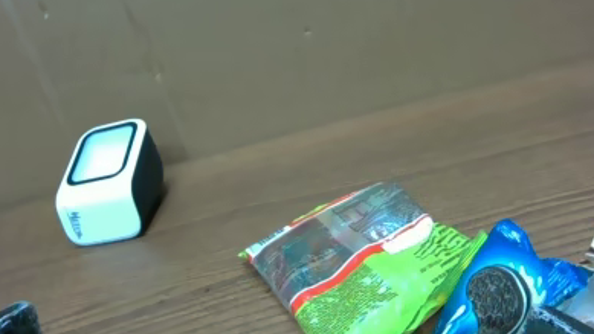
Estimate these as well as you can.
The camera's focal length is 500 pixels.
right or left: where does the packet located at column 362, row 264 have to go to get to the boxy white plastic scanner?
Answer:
left
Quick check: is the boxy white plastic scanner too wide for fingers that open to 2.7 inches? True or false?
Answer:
true
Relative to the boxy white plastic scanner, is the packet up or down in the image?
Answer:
down
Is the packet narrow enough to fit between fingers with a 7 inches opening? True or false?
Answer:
true
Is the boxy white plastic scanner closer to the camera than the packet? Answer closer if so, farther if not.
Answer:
farther
